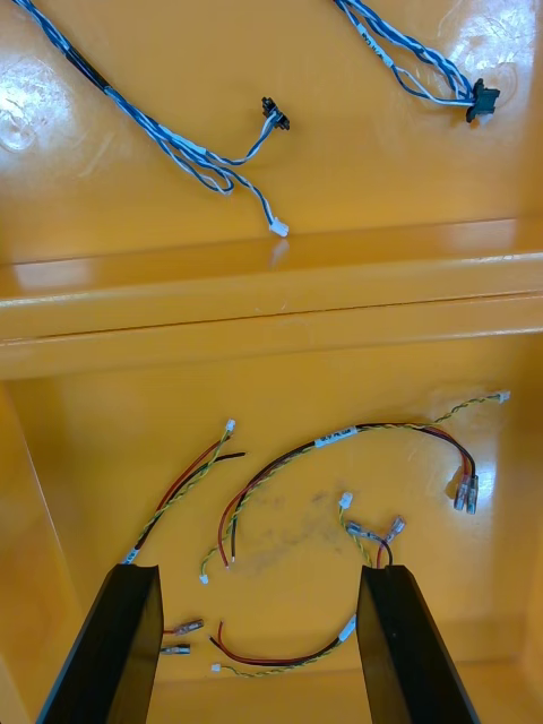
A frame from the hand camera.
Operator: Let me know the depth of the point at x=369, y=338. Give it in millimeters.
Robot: Somewhere near 159 millimeters.
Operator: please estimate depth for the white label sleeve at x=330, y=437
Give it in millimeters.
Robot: Estimated at 243 millimeters.
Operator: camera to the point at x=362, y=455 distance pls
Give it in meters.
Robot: The camera is 0.250 meters from the point at x=362, y=455.
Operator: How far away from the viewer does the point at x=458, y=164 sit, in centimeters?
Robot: I'd estimate 19.7 centimeters.
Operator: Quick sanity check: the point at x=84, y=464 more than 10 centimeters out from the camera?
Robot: yes
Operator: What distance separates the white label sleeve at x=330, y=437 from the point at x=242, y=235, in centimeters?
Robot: About 11.5 centimeters.
